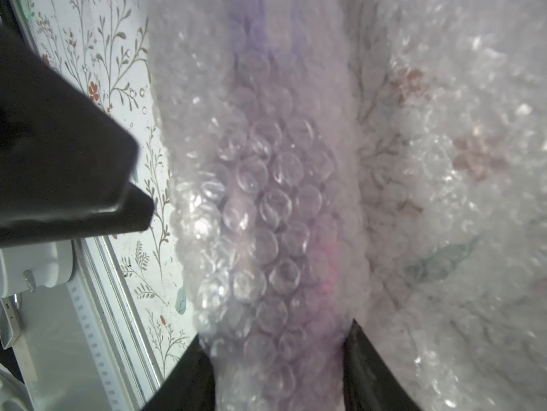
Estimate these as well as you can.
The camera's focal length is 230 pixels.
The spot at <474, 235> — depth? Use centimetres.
8.5 centimetres.
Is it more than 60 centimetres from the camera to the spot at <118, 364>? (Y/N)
N.
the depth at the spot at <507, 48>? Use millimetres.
72 millimetres.
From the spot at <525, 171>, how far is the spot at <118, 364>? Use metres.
0.369 metres.
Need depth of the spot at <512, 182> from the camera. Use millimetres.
77 millimetres.
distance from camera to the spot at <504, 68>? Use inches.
2.9 inches.
